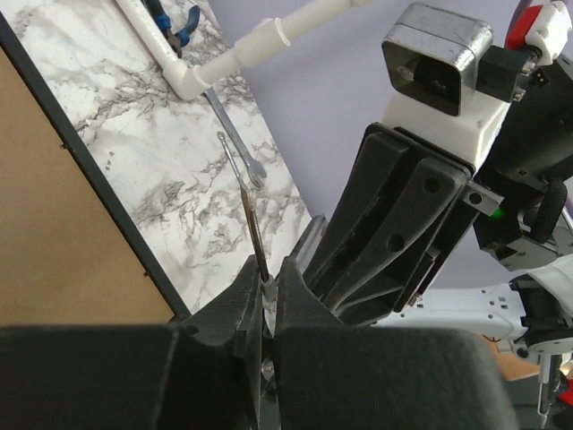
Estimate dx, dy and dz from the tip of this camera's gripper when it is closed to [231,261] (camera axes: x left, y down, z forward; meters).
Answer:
(0.075, 0.040, 0.347)

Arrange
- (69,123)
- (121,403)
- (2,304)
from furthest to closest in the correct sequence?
(69,123)
(2,304)
(121,403)

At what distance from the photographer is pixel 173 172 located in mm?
444

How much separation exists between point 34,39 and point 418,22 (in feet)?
1.18

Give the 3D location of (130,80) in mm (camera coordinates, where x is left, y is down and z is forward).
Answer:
(193, -169, 422)

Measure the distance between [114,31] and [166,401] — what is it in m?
0.50

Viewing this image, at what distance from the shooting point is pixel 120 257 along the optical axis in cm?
34.2

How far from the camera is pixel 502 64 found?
0.14m

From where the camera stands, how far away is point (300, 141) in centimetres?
72.3

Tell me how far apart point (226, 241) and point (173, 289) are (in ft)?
0.43

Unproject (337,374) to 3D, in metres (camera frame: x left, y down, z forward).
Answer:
(-0.004, 0.014, 0.031)

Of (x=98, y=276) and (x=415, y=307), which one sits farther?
(x=415, y=307)

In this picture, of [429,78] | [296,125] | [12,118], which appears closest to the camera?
[429,78]

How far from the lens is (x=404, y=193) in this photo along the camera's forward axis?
0.566 feet

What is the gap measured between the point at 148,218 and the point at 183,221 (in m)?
0.05

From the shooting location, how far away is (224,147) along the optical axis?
1.736 ft

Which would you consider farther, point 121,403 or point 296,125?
point 296,125

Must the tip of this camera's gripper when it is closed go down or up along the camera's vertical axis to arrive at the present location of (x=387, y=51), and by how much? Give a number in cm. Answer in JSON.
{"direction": "up", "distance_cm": 9.7}

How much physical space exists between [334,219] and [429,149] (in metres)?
0.06

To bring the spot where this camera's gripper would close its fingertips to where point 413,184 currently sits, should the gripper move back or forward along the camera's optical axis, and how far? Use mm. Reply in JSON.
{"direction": "forward", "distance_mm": 21}

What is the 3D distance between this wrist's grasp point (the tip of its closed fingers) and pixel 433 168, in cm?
8.7

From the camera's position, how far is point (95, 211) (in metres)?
0.33

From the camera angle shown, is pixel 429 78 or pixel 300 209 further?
pixel 300 209

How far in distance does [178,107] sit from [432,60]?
410 mm

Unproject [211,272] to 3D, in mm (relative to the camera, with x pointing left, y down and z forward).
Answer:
(101, 69, 455)

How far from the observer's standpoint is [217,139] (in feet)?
1.78

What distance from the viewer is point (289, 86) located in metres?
0.68
